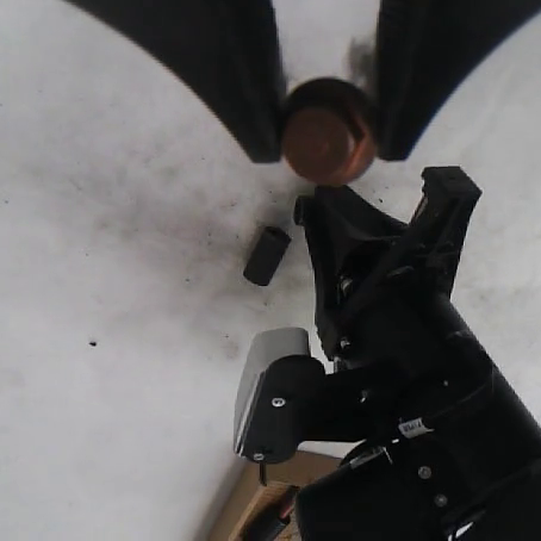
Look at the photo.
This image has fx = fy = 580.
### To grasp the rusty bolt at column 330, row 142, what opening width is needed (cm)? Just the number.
1.7

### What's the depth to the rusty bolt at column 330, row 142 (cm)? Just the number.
10.6

